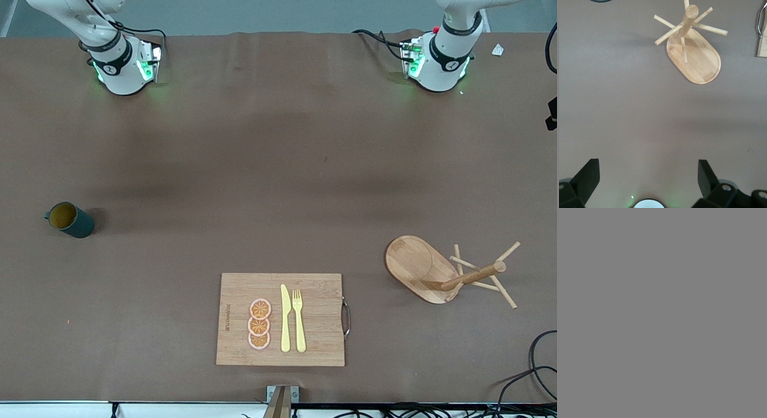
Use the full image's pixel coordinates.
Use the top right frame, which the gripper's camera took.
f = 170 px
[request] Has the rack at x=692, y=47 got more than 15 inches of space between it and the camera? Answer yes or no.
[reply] Yes
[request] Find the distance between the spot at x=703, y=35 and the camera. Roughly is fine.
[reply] 0.59 meters.
